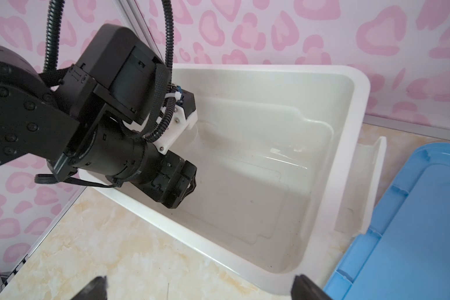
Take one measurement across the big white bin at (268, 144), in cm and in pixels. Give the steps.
Physical size ≈ 23.4 cm
Opposite edges: (199, 251), (308, 65)
Size in the image = √((308 - 199)² + (251 - 65)²) = 216 px
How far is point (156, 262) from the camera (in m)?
0.367
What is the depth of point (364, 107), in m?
0.187
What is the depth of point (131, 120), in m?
0.184
